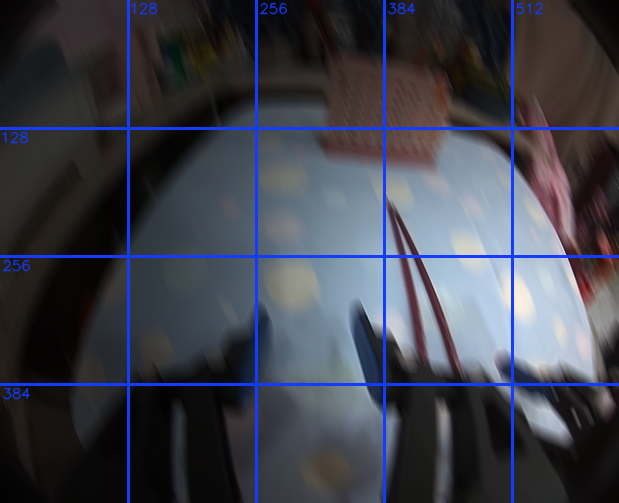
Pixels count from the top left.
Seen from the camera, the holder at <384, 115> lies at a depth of 27cm.
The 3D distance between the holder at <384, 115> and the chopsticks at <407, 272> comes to 21cm.
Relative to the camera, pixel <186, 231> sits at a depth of 23cm.
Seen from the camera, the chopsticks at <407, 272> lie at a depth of 21cm.
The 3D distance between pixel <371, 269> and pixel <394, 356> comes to 14cm.
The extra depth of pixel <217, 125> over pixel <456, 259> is 37cm.
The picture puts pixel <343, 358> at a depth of 17cm.
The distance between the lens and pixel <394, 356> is 8cm.
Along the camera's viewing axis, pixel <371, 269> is 21cm out.
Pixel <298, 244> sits 23cm from the camera.
